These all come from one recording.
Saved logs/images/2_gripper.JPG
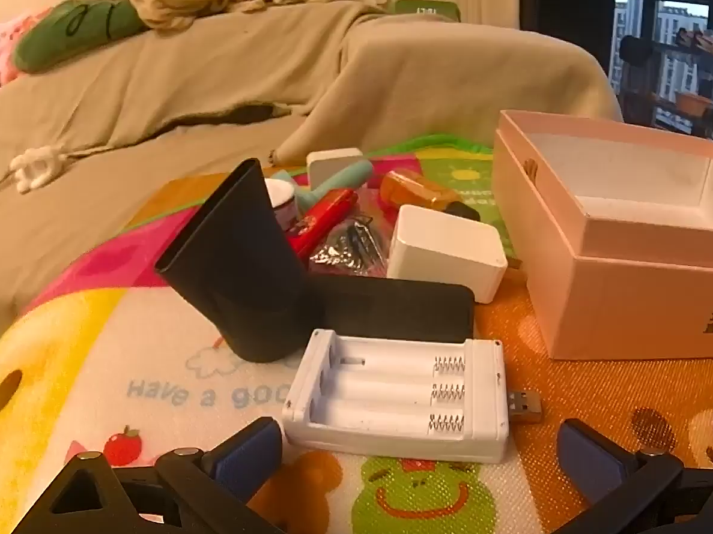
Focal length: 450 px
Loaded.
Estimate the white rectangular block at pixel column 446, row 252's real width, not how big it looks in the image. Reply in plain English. The physical width of the white rectangular block at pixel column 446, row 252 comes out to 2.1 inches.
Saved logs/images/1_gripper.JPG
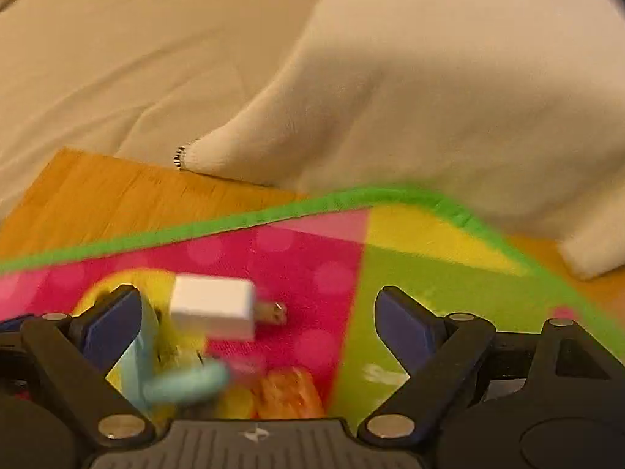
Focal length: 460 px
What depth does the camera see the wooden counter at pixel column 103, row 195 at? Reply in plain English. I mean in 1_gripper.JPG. Seen from the camera, the wooden counter at pixel column 103, row 195 lies at a depth of 12.6 inches.
